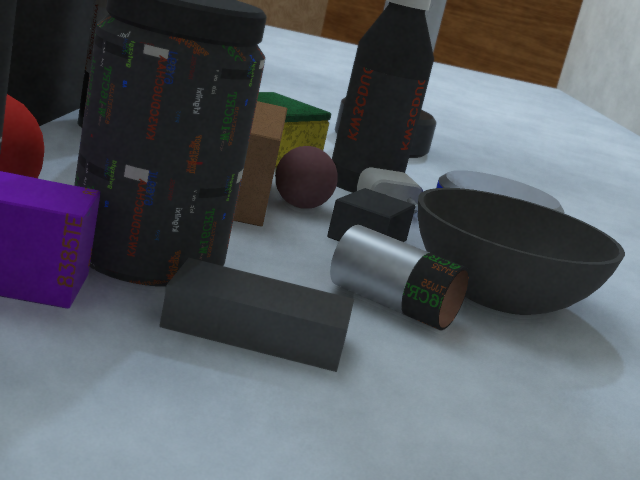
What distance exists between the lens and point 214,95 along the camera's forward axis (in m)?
0.387

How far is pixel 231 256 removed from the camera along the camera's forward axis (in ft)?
1.553

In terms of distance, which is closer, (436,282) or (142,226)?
(142,226)

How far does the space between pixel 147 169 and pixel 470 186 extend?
0.860 feet

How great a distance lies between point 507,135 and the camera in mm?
1030

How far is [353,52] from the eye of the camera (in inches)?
57.94

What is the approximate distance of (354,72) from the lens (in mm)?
637

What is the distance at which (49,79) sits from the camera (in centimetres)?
62.8

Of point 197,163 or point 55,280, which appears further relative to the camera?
point 197,163

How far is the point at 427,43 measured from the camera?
627mm

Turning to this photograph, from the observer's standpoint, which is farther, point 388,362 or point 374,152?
point 374,152

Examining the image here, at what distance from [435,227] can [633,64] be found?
3.251 feet

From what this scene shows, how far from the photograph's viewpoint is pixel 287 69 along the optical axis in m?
1.138

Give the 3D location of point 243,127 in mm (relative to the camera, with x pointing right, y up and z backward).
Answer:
(-34, 50, -408)

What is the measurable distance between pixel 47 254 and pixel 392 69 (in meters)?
0.322

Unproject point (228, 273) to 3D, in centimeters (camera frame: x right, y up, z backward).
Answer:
(-4.0, -1.5, -39.7)

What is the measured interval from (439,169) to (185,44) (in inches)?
17.16
